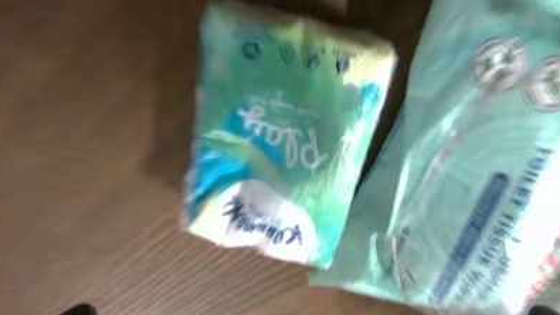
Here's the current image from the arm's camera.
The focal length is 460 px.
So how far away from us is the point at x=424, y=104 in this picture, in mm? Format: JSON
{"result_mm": 127}
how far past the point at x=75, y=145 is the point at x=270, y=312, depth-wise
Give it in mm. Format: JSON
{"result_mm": 33}
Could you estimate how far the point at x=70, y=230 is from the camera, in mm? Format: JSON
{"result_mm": 186}
